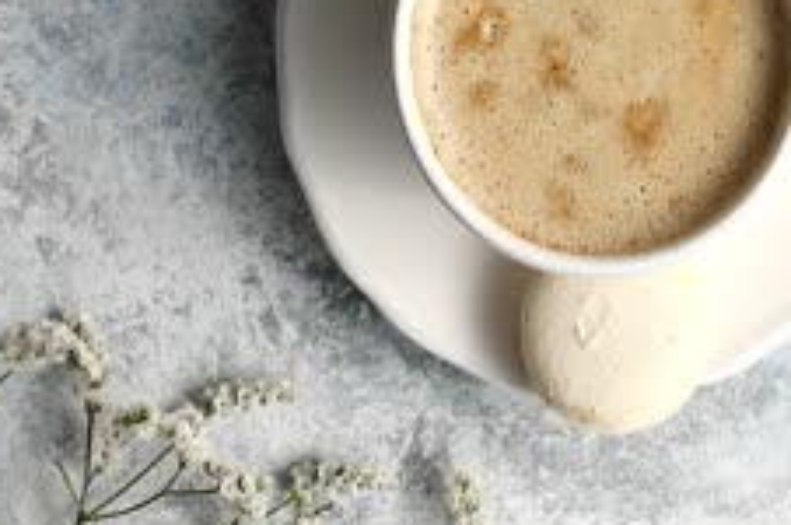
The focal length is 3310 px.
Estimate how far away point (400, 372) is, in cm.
85.0
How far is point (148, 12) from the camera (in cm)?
83.8
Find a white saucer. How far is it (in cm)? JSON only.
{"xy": [362, 75], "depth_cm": 80.7}
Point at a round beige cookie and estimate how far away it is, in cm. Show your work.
Location: (617, 344)
Endpoints: (523, 355), (708, 334)
Size in the image = sqrt((708 - 523)^2 + (355 - 334)^2) = 186 px
True size: about 4.5 cm
Depth = focal length * true size / size in the image = 3310 * 4.5 / 186 = 80.1 cm
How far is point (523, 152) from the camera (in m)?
0.774
